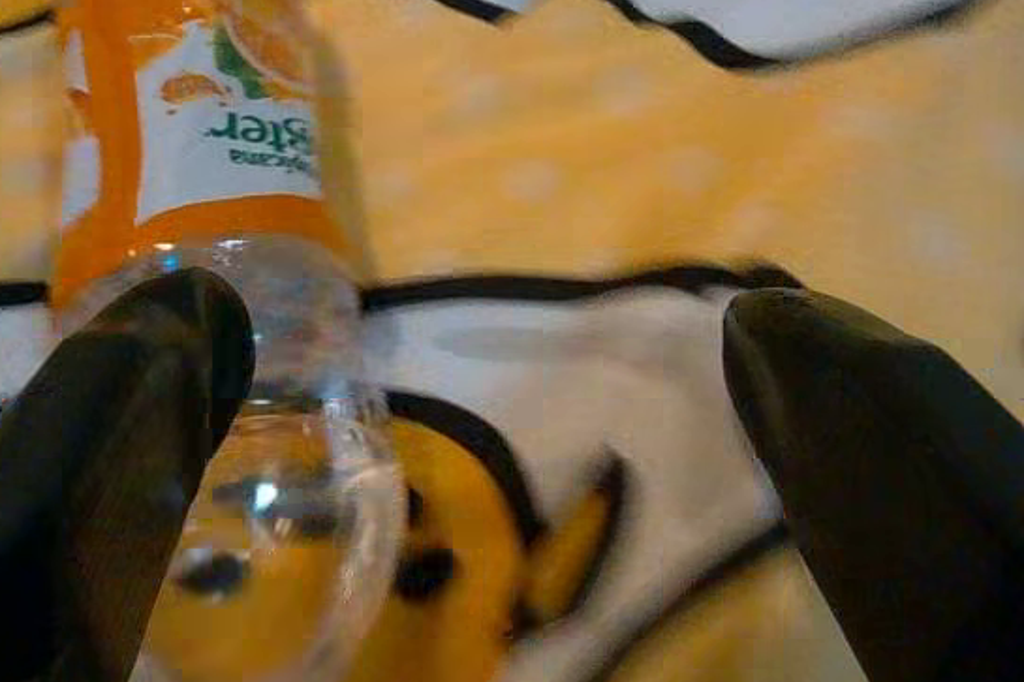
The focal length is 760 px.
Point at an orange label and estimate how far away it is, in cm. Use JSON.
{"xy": [186, 42], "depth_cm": 14.9}
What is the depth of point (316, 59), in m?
0.201
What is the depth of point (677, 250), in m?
0.156
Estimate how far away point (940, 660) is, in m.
0.065
